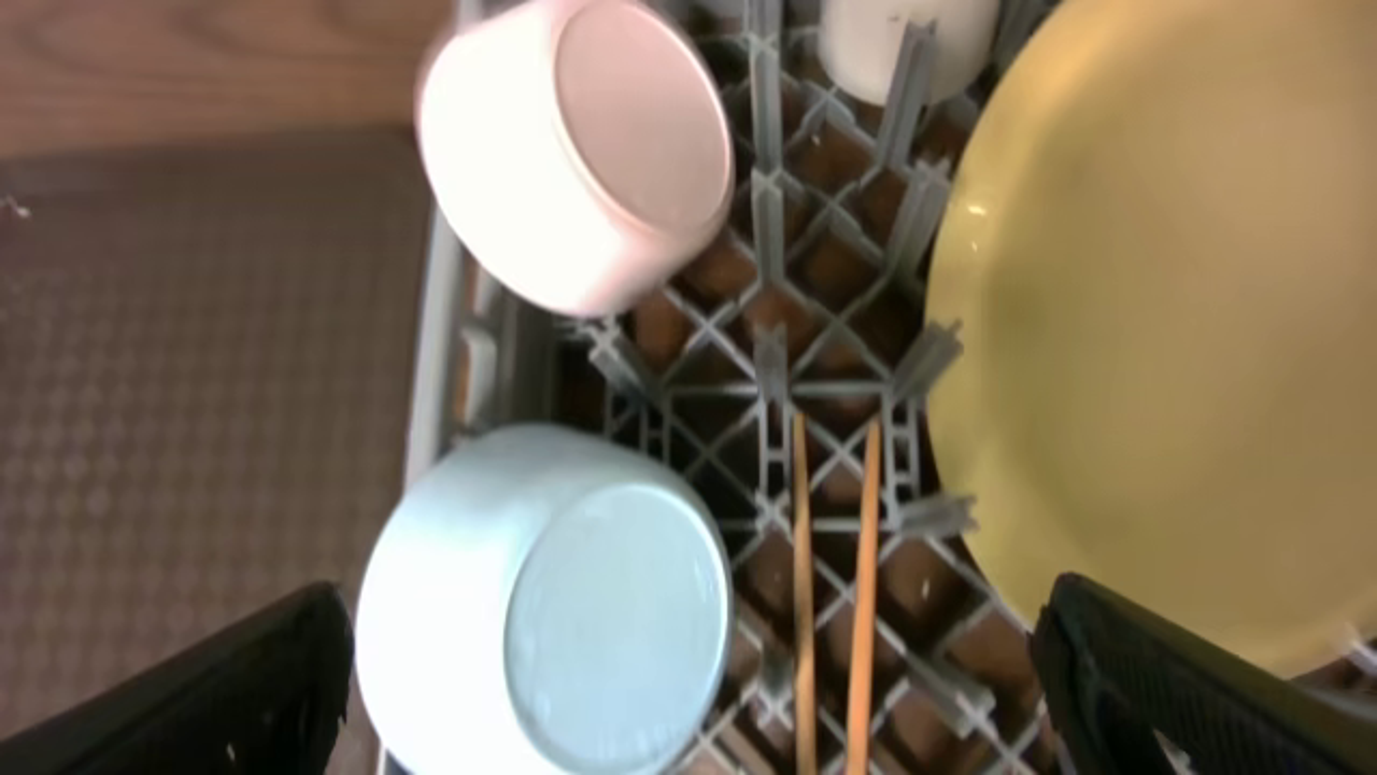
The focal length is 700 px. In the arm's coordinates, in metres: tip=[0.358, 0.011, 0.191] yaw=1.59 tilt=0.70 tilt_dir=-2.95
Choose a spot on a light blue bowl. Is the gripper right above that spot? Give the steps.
Light blue bowl: at (549, 603)
Where the gripper would land: (753, 594)
Error right in the picture ≈ -0.049 m
Error up in the picture ≈ 0.000 m
Picture right, in the arm's axes = (cos(yaw), sin(yaw)) = (cos(1.59), sin(1.59)) = (-0.019, 1.000)
Picture up, in the arm's axes = (-sin(yaw), cos(yaw)) = (-1.000, -0.019)
Move = error right × picture right + error up × picture up = -0.049 × (-0.019, 1.000) + 0.000 × (-1.000, -0.019) = (0.001, -0.049) m
Target = tip + move = (0.358, 0.011) + (0.001, -0.049) = (0.359, -0.038) m
Length of the move = √(0.001² + (-0.049)²) = 0.049 m
Lined up (within 0.02 m)? 0.049 ≥ 0.02, so no
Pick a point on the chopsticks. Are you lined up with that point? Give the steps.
Chopsticks: at (866, 586)
Where the gripper would land: (753, 594)
Error right in the picture ≈ 0.042 m
Error up in the picture ≈ 0.004 m
Picture right, in the arm's axes = (cos(yaw), sin(yaw)) = (cos(1.59), sin(1.59)) = (-0.019, 1.000)
Picture up, in the arm's axes = (-sin(yaw), cos(yaw)) = (-1.000, -0.019)
Move = error right × picture right + error up × picture up = 0.042 × (-0.019, 1.000) + 0.004 × (-1.000, -0.019) = (-0.005, 0.042) m
Target = tip + move = (0.358, 0.011) + (-0.005, 0.042) = (0.353, 0.053) m
Length of the move = √((-0.005)² + 0.042²) = 0.042 m
Lined up (within 0.02 m)? 0.042 ≥ 0.02, so no
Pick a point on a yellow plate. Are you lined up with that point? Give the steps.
Yellow plate: at (1184, 323)
Where the gripper would land: (753, 594)
Error right in the picture ≈ 0.124 m
Error up in the picture ≈ 0.076 m
Picture right, in the arm's axes = (cos(yaw), sin(yaw)) = (cos(1.59), sin(1.59)) = (-0.019, 1.000)
Picture up, in the arm's axes = (-sin(yaw), cos(yaw)) = (-1.000, -0.019)
Move = error right × picture right + error up × picture up = 0.124 × (-0.019, 1.000) + 0.076 × (-1.000, -0.019) = (-0.078, 0.123) m
Target = tip + move = (0.358, 0.011) + (-0.078, 0.123) = (0.280, 0.134) m
Length of the move = √((-0.078)² + 0.123²) = 0.146 m
Lined up (within 0.02 m)? 0.146 ≥ 0.02, so no
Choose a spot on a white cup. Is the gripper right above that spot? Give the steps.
White cup: at (863, 48)
Where the gripper would land: (753, 594)
Error right in the picture ≈ 0.051 m
Error up in the picture ≈ 0.220 m
Picture right, in the arm's axes = (cos(yaw), sin(yaw)) = (cos(1.59), sin(1.59)) = (-0.019, 1.000)
Picture up, in the arm's axes = (-sin(yaw), cos(yaw)) = (-1.000, -0.019)
Move = error right × picture right + error up × picture up = 0.051 × (-0.019, 1.000) + 0.220 × (-1.000, -0.019) = (-0.221, 0.047) m
Target = tip + move = (0.358, 0.011) + (-0.221, 0.047) = (0.137, 0.058) m
Length of the move = √((-0.221)² + 0.047²) = 0.226 m
Lined up (within 0.02 m)? 0.226 ≥ 0.02, so no
